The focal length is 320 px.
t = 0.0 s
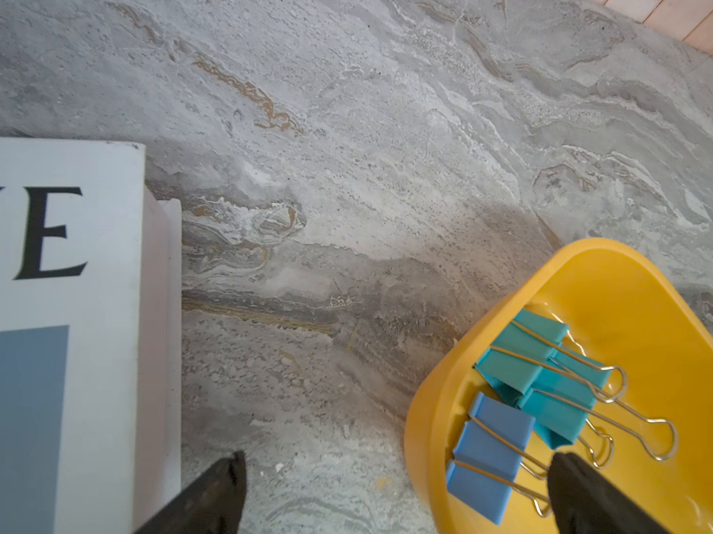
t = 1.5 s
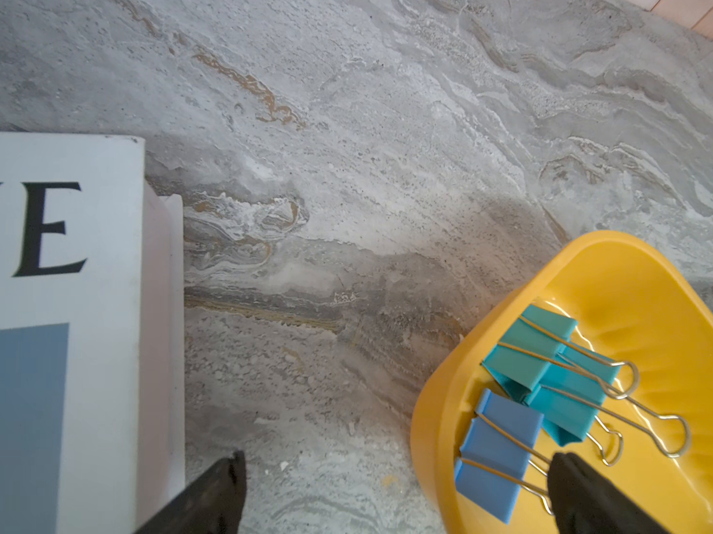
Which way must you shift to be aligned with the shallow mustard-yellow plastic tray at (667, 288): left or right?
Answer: right
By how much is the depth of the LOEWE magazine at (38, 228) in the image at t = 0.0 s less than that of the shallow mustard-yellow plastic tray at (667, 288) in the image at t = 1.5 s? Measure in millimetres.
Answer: 45
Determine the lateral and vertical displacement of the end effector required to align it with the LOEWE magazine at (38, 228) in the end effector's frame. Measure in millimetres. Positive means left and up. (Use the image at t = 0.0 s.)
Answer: [121, 54]
